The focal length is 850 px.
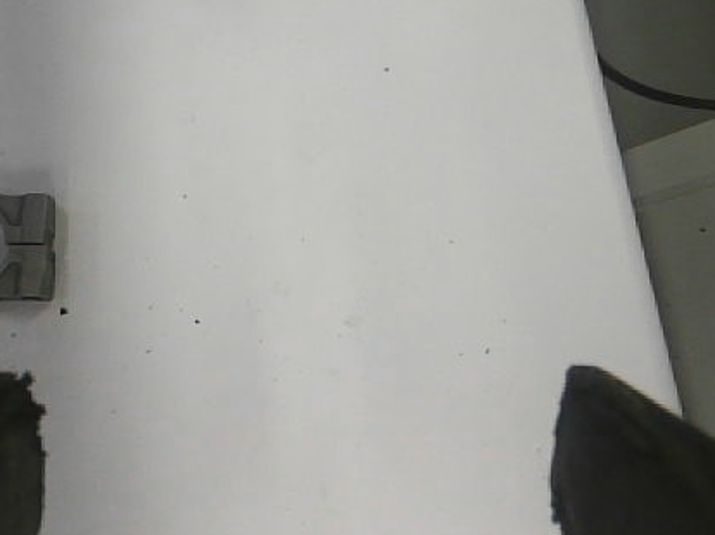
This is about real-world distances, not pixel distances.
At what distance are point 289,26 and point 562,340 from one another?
0.163 meters

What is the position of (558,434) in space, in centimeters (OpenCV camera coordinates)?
(2.6, 2.2, 11.7)

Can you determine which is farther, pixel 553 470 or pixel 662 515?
pixel 553 470

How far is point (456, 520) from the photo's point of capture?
0.303 metres

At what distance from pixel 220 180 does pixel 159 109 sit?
3.9 centimetres

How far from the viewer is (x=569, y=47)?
1.153 ft

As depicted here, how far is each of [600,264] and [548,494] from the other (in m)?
0.087

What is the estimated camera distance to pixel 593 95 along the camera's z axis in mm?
348

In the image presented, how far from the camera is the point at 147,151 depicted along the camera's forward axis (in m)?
0.326

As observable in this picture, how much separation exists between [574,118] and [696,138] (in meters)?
0.542

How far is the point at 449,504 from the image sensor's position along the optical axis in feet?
0.996

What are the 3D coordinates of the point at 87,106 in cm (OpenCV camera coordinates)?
(-10.7, -6.4, 32.8)

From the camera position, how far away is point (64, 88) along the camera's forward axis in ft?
1.081

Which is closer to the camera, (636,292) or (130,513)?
(130,513)

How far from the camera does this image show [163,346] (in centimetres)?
30.8

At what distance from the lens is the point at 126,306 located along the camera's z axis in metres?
0.310

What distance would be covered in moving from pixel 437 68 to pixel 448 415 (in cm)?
13.7

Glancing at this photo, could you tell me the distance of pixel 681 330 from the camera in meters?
0.756

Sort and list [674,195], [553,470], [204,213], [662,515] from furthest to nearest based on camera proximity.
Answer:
[674,195], [204,213], [553,470], [662,515]

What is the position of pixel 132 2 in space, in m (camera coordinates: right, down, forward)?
(-0.092, -0.109, 0.341)

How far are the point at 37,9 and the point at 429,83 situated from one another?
16.2cm

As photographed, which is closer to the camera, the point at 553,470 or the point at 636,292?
the point at 553,470

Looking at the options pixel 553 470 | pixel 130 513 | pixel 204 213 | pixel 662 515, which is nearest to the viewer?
pixel 662 515
